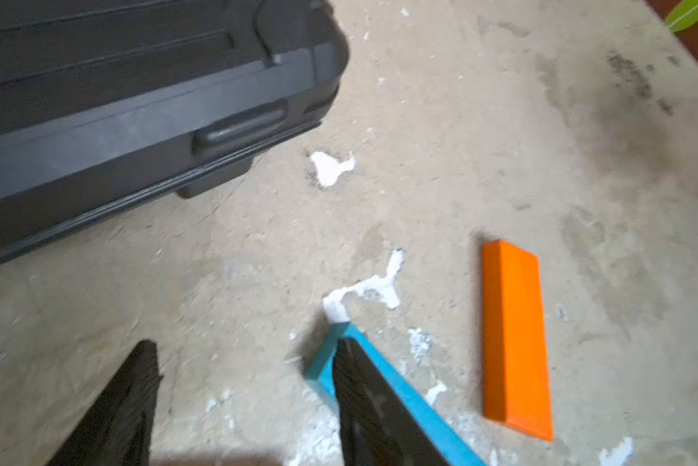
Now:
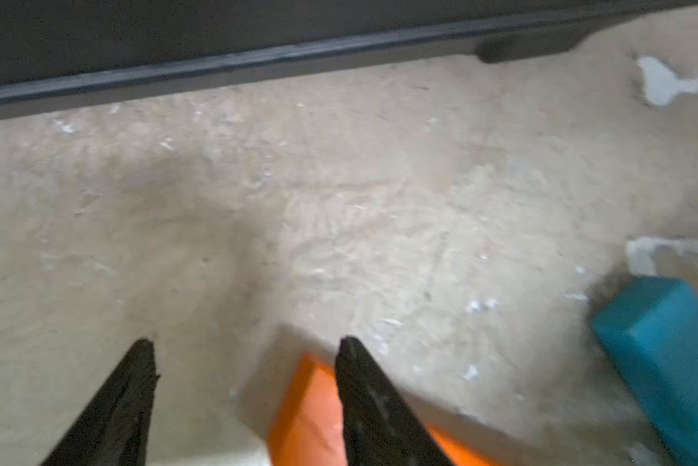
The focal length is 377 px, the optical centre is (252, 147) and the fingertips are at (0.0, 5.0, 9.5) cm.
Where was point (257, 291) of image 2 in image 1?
out of view
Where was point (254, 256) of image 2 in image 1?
out of view
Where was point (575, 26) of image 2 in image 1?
[229, 165]
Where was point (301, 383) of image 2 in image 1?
out of view
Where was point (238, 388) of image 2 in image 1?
out of view
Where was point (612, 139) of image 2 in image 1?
[300, 222]
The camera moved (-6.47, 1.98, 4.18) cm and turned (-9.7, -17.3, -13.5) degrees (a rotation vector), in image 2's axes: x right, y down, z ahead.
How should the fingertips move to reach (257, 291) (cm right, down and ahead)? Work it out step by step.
Same point in image 1: out of view, so can't triangulate
Depth: about 12.7 cm
Right of the camera: about 0.2 cm
Down from the camera: about 4.5 cm
Offset = (right, down, depth) - fingertips = (0.2, 4.5, 12.7) - (0.0, 5.0, 9.5) = (0.2, -0.5, 3.2) cm
Would closing now pinch that exact spot? no
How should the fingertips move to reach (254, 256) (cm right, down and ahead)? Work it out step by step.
Same point in image 1: out of view, so can't triangulate
Depth: about 12.9 cm
Right of the camera: about 0.1 cm
Down from the camera: about 3.5 cm
Offset = (right, down, depth) - fingertips = (0.1, 3.5, 12.9) - (0.0, 5.0, 9.5) = (0.1, -1.5, 3.4) cm
Would closing now pinch that exact spot? no
